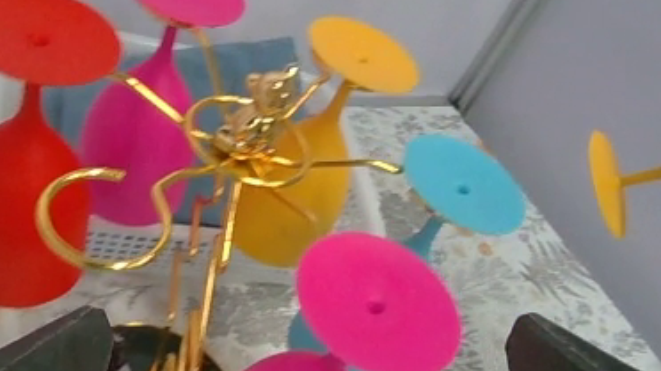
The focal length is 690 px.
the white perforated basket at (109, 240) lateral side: left
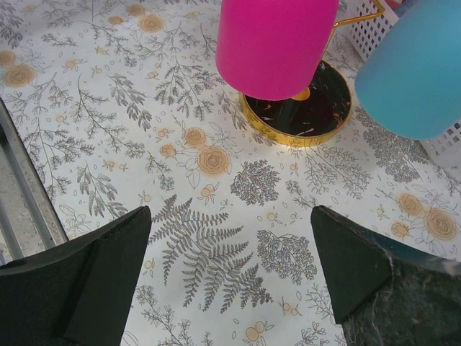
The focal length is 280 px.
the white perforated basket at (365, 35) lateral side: right
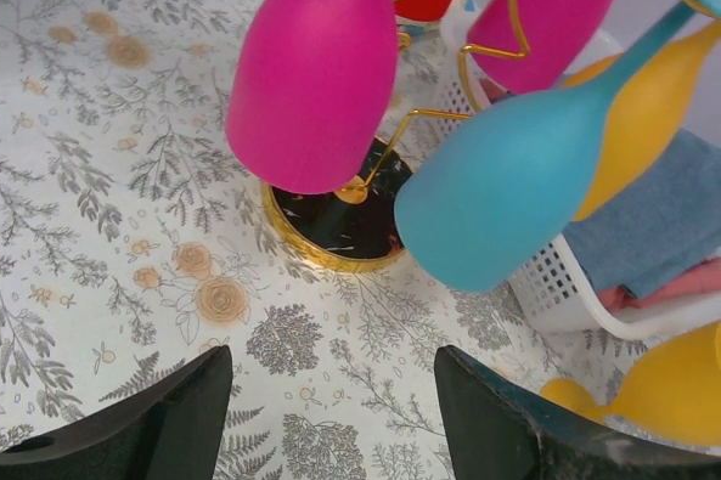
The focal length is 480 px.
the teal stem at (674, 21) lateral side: right
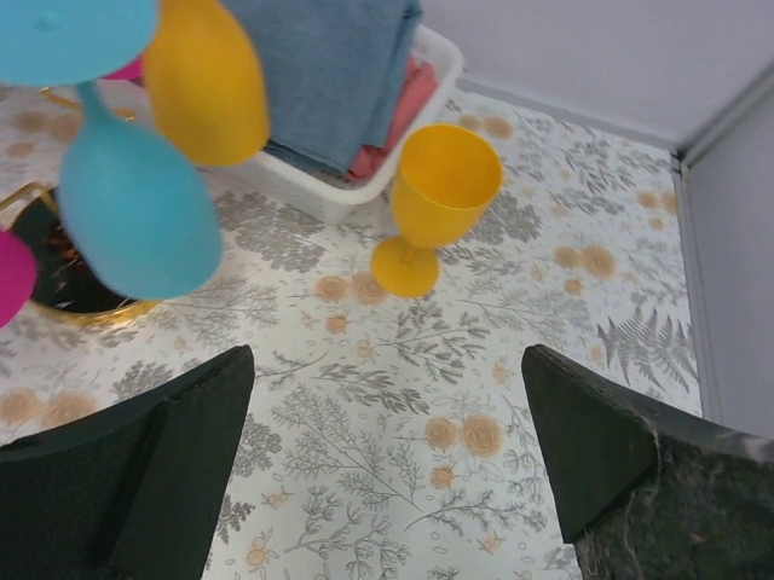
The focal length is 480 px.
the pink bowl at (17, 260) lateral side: left
